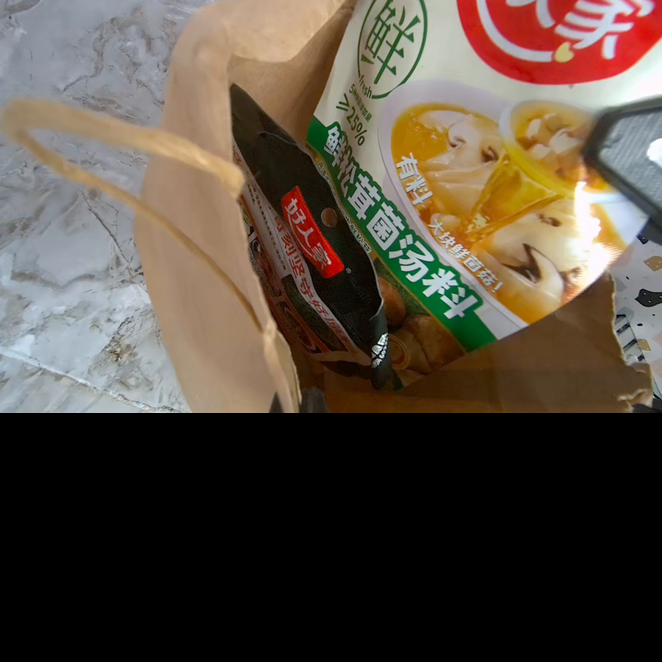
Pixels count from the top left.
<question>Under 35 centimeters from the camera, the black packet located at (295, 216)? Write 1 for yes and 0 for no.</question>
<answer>1</answer>
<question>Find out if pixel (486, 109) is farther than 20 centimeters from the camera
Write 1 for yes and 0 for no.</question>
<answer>0</answer>
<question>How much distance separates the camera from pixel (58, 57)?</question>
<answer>34.0 centimeters</answer>
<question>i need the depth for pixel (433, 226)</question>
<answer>15.1 centimeters</answer>
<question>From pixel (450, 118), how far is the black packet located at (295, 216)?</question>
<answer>8.1 centimeters</answer>
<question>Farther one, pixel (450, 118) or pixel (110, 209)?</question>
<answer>pixel (110, 209)</answer>
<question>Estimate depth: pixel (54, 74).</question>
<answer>33.2 centimeters</answer>
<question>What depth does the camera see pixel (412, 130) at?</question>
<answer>15.0 centimeters</answer>
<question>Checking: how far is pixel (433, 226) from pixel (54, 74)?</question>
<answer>43.9 centimeters</answer>
